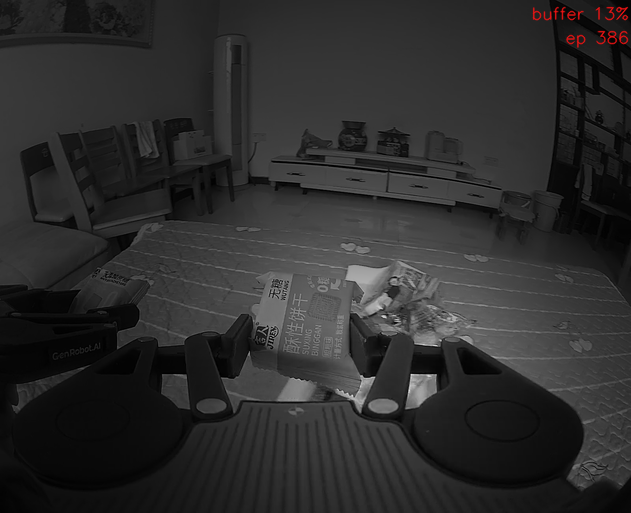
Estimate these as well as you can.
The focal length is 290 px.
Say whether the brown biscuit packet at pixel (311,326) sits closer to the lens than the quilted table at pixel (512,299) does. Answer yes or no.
yes
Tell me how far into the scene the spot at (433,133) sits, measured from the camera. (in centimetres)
222
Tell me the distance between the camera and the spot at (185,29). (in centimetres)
183
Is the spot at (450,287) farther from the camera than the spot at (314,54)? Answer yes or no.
no
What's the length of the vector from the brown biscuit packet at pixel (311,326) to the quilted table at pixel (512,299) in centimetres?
50
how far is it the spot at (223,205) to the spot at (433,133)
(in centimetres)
188
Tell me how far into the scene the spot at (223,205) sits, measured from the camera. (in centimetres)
228
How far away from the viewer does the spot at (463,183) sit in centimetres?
220
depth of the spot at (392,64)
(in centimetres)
211
